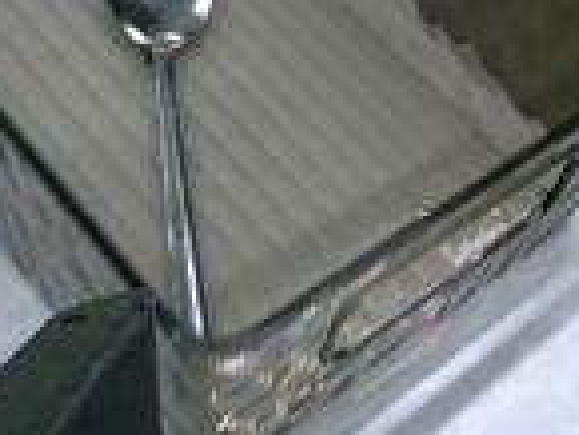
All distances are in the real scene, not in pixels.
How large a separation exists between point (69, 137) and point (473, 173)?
0.128 metres

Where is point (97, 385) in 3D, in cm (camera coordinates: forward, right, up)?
(8.2, -1.8, -1.6)

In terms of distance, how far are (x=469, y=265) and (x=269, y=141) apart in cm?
8.8

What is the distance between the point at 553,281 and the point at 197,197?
11.2 cm

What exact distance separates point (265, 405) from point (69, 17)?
0.171 meters

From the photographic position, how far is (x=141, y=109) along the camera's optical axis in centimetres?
28.6

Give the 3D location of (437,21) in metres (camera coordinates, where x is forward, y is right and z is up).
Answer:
(0.299, 0.051, 0.067)

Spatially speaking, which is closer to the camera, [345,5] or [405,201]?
[405,201]

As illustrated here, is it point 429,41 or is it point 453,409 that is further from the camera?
point 429,41

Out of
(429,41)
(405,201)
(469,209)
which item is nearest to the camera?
(469,209)

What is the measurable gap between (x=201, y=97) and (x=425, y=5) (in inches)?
3.26

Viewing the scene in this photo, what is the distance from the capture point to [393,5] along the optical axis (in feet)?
1.028

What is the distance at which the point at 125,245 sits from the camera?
10.00 inches

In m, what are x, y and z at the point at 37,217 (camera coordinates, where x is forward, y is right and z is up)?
(0.198, -0.055, 0.000)

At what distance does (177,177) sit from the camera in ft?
0.887

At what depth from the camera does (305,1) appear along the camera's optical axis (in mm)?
324

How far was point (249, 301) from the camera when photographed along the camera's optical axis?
0.247 meters

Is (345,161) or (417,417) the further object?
(345,161)

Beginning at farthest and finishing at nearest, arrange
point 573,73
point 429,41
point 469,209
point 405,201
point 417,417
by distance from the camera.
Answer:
point 429,41 → point 405,201 → point 573,73 → point 417,417 → point 469,209

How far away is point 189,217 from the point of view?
0.262 metres

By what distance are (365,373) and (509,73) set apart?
112mm

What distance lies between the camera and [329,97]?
298mm

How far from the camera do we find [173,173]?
27.1 cm
